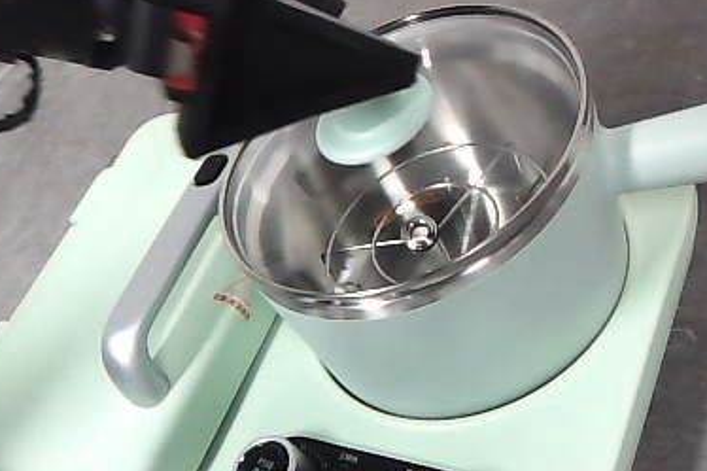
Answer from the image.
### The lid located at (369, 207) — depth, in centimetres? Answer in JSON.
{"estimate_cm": 36.9}

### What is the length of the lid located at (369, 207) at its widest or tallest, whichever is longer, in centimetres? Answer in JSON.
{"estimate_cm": 15.3}

